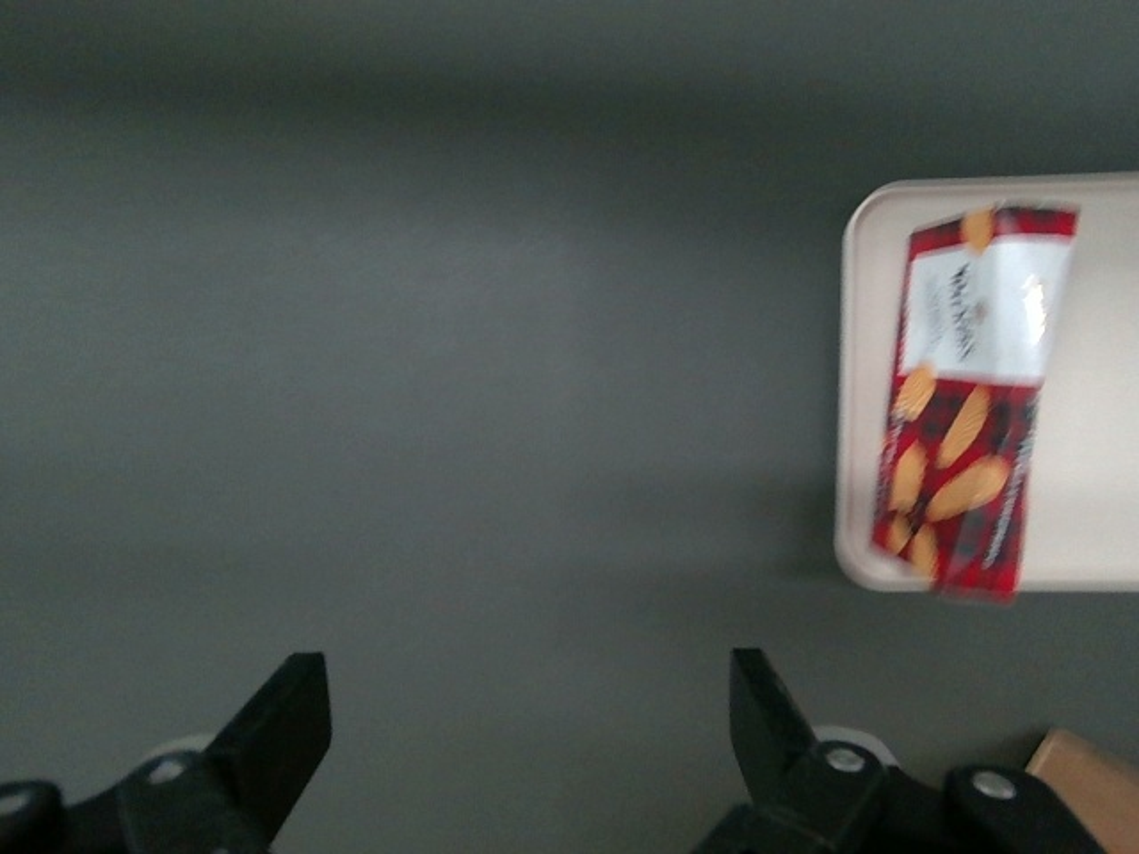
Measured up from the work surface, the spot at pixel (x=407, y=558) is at 0.0 cm.
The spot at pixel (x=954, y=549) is 9.5 cm above the work surface.
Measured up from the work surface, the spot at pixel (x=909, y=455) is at 3.6 cm.
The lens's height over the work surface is 47.7 cm.
